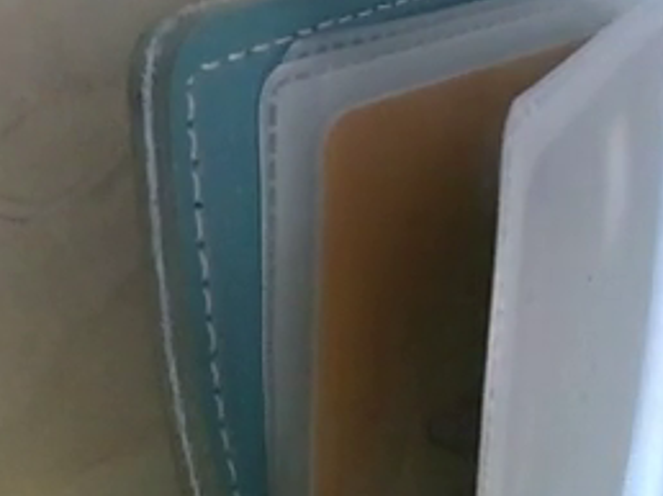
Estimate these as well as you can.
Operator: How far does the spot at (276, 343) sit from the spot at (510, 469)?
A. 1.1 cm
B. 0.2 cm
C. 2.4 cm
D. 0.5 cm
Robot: C
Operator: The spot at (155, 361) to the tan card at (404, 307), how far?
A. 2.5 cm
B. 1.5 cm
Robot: A
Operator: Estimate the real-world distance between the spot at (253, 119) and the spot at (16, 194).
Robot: 2.2 cm.
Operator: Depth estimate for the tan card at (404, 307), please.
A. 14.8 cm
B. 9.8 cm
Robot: B
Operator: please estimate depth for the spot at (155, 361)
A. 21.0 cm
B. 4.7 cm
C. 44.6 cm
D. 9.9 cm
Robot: D
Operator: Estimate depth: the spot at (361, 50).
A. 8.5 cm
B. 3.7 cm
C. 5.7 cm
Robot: A
